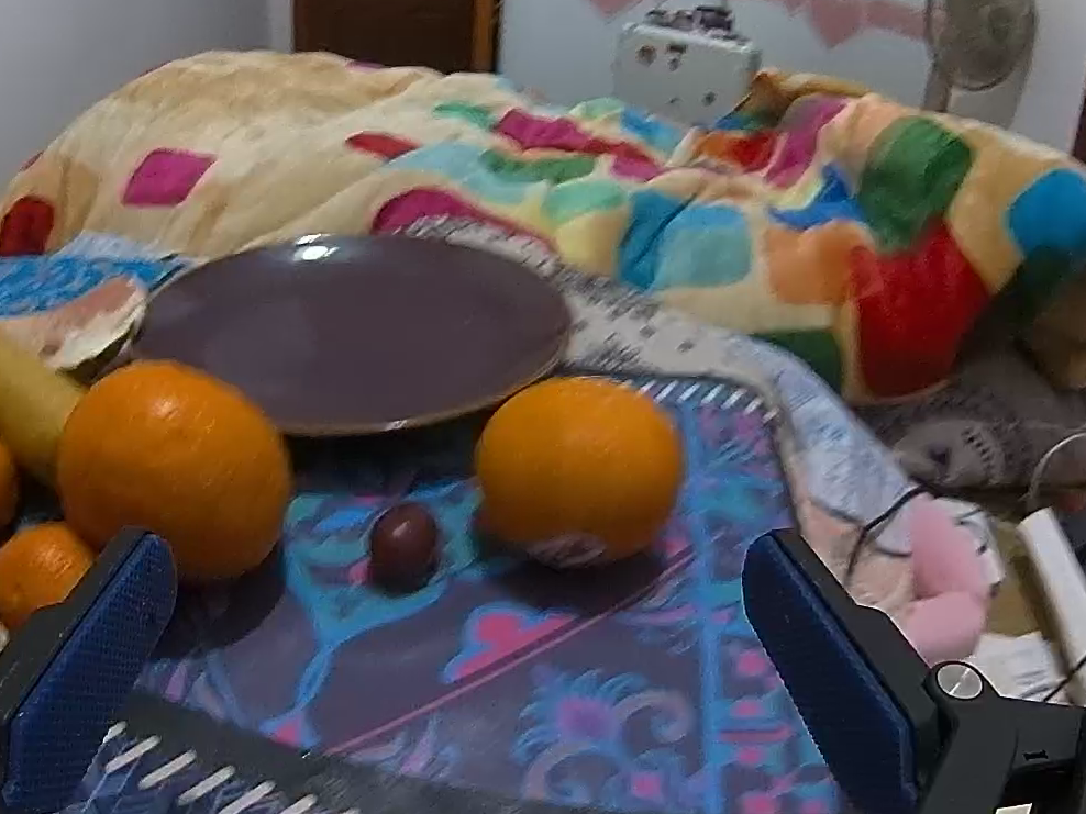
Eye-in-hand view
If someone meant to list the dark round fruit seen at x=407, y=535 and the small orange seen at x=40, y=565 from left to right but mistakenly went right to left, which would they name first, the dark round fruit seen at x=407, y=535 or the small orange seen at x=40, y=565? the dark round fruit
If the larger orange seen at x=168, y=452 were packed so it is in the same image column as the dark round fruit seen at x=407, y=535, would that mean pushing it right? yes
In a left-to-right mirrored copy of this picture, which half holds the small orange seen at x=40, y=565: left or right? right
